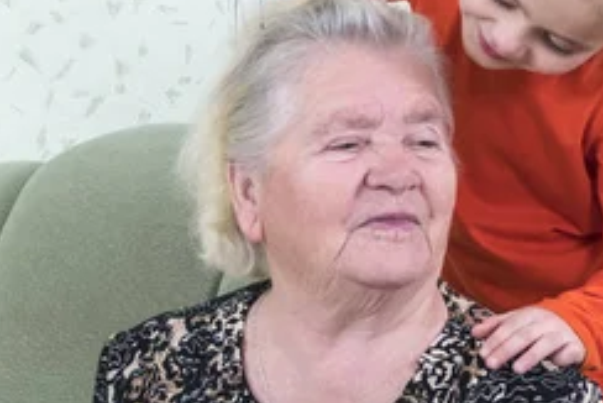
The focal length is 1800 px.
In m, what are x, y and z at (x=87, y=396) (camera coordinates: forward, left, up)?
(2.03, 0.24, -0.22)

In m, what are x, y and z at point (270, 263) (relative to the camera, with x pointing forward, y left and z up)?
(1.71, 0.03, -0.06)

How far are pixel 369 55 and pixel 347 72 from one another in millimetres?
28

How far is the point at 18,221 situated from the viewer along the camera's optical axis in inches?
83.8

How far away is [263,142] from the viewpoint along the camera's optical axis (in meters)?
1.68

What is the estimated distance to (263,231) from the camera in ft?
5.56

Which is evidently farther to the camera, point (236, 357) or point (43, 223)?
point (43, 223)

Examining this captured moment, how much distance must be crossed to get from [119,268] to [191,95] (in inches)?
16.4

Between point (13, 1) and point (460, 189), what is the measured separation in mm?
896

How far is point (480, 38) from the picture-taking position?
1.62m

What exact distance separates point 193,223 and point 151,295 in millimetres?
101

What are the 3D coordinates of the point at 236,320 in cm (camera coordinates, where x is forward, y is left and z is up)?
(172, 6, -11)

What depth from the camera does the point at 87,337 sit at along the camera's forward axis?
6.67ft

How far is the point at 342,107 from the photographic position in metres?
1.63

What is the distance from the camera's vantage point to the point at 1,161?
2.45 meters

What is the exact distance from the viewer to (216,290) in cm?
203

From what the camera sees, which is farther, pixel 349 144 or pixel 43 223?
pixel 43 223

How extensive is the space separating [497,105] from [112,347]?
0.44m

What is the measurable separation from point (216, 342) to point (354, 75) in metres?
0.29

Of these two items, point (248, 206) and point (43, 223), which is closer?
point (248, 206)

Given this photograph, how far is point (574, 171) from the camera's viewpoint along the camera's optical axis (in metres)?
1.73
